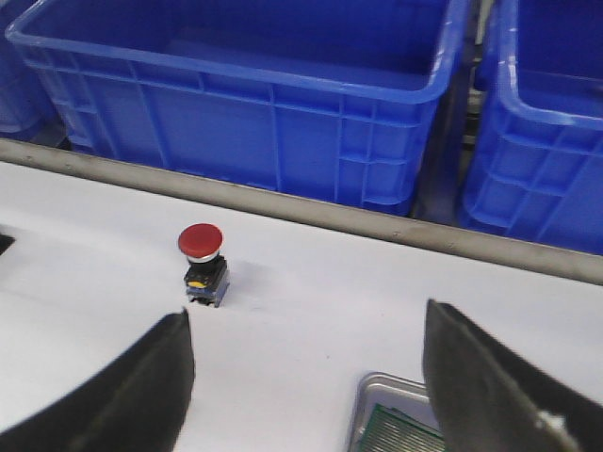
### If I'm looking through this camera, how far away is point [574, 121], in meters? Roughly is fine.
About 0.35 meters from the camera.

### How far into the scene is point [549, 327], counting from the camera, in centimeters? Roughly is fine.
Estimated at 42 centimeters.

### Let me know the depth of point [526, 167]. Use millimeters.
About 395 millimeters.

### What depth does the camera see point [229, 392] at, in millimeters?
Maybe 377 millimeters.

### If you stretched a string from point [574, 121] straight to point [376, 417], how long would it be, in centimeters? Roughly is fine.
It's about 27 centimeters.

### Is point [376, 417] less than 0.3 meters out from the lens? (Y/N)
N.

